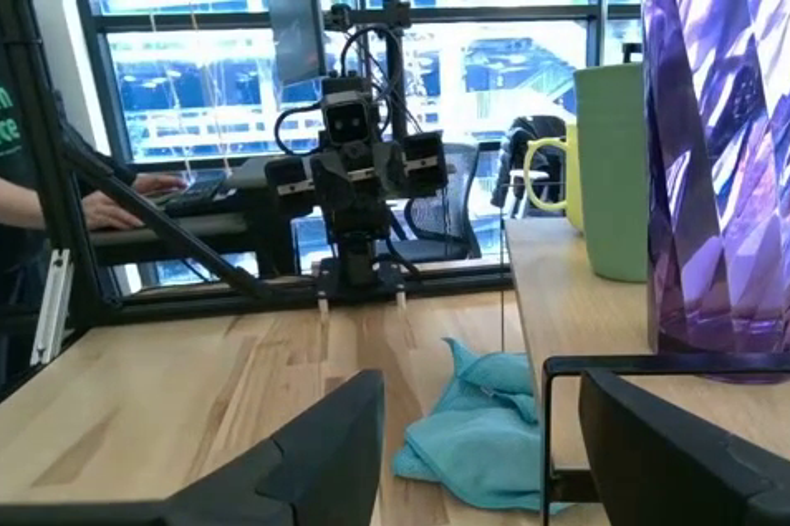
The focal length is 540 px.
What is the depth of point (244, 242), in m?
1.098
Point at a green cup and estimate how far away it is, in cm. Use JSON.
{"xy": [610, 88], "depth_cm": 28.7}
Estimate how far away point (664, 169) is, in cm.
19.3
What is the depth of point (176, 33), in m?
3.362
